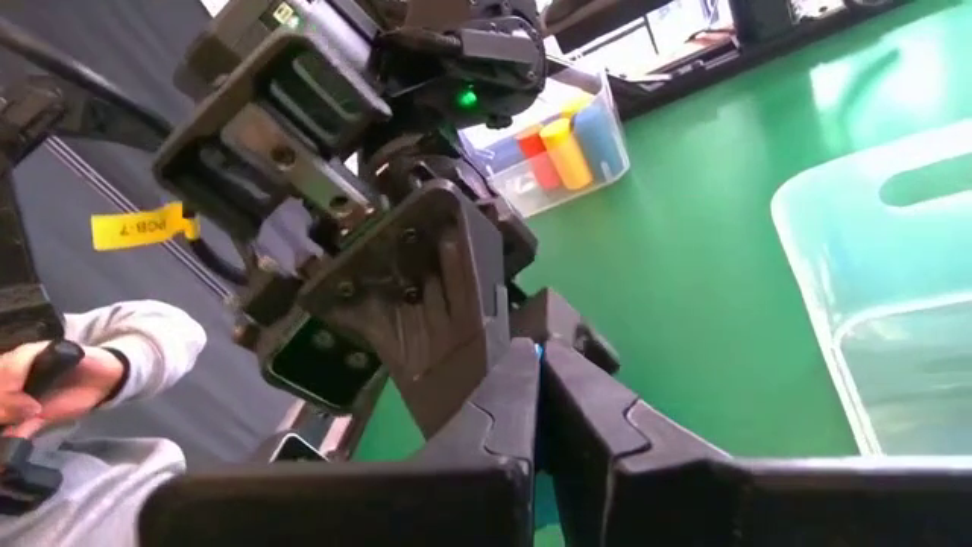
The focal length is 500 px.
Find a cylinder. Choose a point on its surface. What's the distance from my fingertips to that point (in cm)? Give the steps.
Where the fingertips would meet: at (544, 359), depth ≈ 10.9 cm
Cylinder: at (565, 152), depth ≈ 45.0 cm
Ahead = object depth - fingertip depth = 45.0 - 10.9 = 34.1 cm
Right of the fingertips ≈ 5.2 cm
Down from the fingertips ≈ -12.9 cm
Total distance = sqrt(ahead^2 + right^2 + down^2) = sqrt(34.1^2 + 5.2^2 + (-12.9)^2) = 36.8 cm
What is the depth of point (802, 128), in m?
0.371
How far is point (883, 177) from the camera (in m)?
0.196
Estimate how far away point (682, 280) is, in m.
0.314
